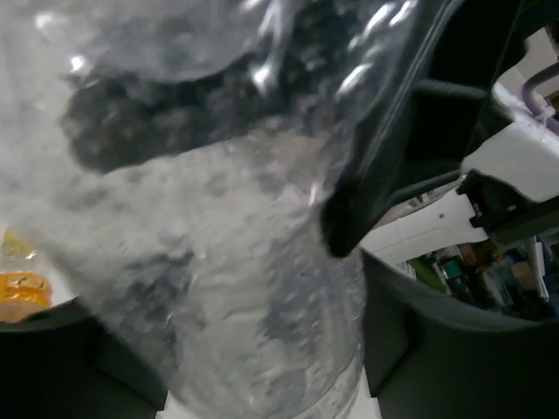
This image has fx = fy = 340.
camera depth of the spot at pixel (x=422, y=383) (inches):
2.9
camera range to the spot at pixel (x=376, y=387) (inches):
4.2
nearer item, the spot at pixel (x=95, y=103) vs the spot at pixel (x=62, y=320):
spot at pixel (x=95, y=103)
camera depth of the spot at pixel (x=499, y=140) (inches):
10.1
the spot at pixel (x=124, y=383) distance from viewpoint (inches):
3.5
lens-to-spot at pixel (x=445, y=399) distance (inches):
2.6
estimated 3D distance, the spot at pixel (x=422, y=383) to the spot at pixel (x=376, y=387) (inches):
1.6
